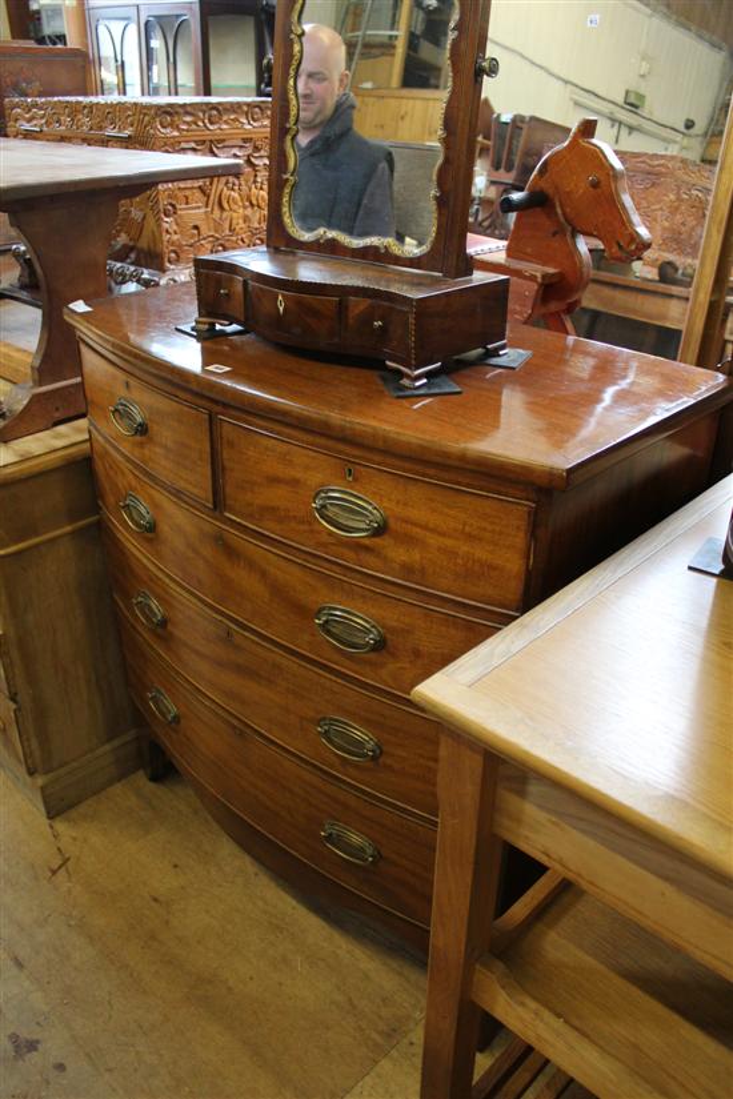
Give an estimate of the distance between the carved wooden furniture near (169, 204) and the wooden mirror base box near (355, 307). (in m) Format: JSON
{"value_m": 1.05}
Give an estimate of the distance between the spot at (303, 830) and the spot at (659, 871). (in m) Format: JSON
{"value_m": 0.90}
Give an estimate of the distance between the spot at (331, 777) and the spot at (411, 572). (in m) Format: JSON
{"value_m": 0.47}
